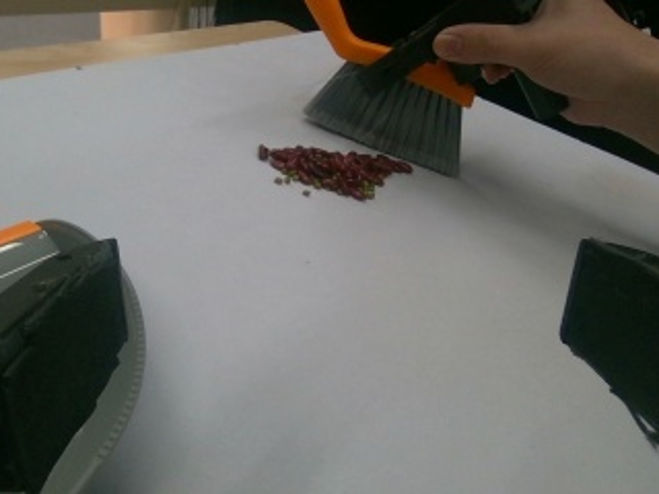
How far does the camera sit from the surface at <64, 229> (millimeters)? 212
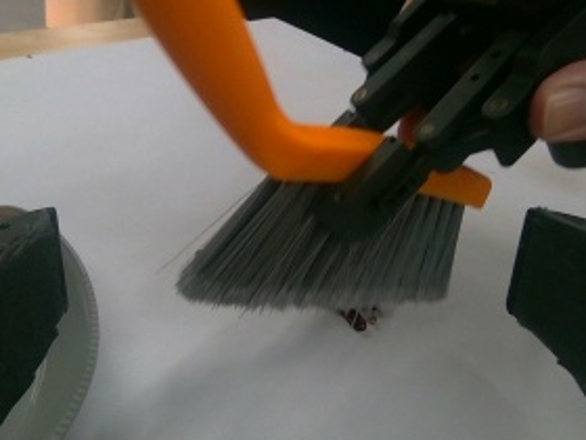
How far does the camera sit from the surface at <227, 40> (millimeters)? 124
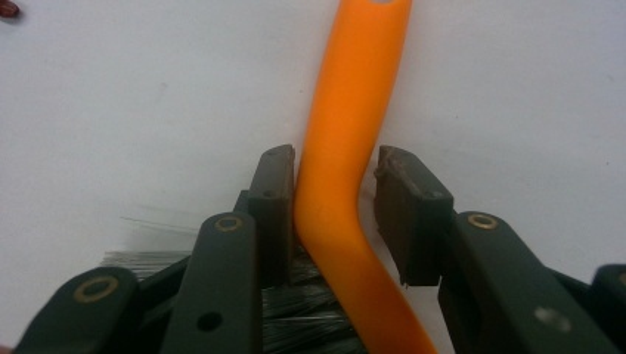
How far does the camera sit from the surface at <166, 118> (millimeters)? 115
